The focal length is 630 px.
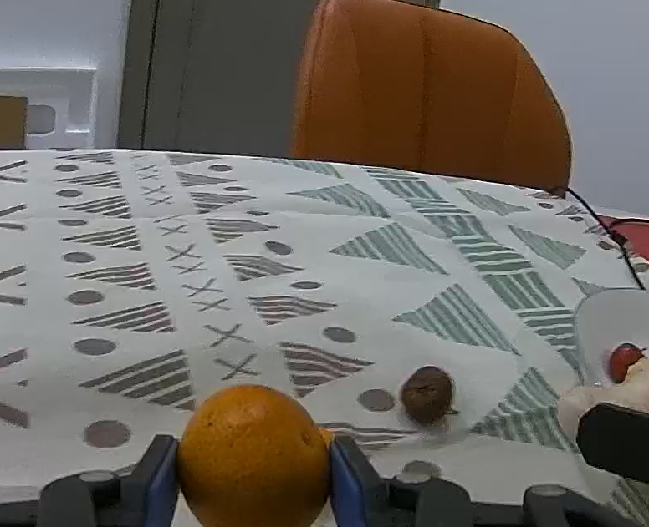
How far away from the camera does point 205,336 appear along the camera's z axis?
28.7 centimetres

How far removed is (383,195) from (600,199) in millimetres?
880

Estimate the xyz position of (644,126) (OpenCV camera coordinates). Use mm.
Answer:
(631, -273, 1087)

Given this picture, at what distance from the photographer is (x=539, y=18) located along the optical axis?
1354 millimetres

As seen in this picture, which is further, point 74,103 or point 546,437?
point 74,103

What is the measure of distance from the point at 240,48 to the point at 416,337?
57.58 inches

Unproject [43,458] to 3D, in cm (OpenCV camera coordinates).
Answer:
(-10.4, 7.2, 20.7)

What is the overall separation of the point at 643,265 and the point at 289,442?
0.48 m

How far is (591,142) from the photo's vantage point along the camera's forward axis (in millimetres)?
1225

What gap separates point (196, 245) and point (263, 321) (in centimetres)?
8.8

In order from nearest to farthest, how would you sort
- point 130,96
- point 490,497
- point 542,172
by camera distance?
point 490,497 < point 542,172 < point 130,96

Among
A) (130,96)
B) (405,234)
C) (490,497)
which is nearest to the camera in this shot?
(490,497)

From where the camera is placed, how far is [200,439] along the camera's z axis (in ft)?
0.41

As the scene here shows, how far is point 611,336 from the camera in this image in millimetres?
346

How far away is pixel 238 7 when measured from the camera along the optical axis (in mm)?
1568

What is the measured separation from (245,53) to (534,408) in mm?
1521

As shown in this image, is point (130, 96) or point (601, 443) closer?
point (601, 443)

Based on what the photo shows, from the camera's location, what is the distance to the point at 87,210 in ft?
1.28

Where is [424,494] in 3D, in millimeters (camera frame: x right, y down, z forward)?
(17, 38, 98)

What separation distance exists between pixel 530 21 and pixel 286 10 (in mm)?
654

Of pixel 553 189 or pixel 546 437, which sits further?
pixel 553 189

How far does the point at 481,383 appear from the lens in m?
0.31

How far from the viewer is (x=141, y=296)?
0.31m
